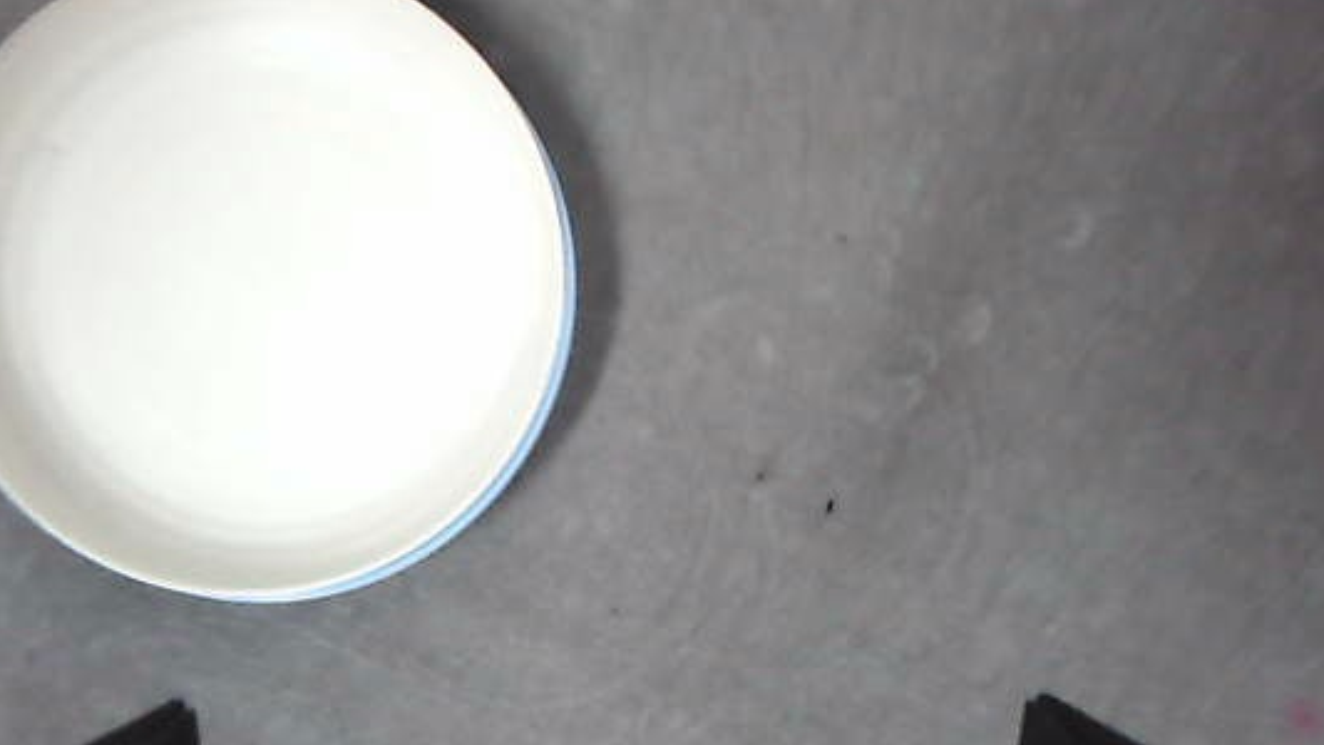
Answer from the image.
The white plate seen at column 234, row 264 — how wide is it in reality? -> The true width of the white plate seen at column 234, row 264 is 0.215 meters.
